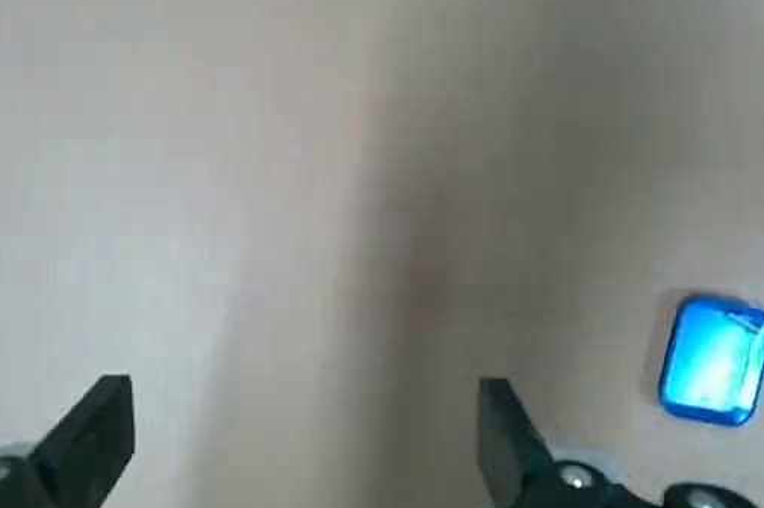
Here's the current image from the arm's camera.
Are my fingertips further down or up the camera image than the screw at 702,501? up
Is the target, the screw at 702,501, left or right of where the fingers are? right
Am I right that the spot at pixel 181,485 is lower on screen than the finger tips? yes
